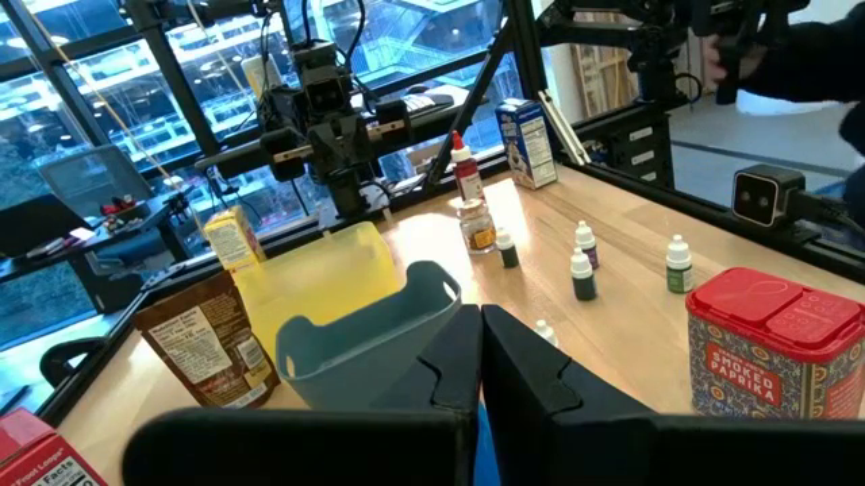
[request] With x forward, y right, z down as the camera axes, give the position of the brown packet relative to the gripper's fingertips in centimeters.
[reply] [25.2, -21.1, 4.6]
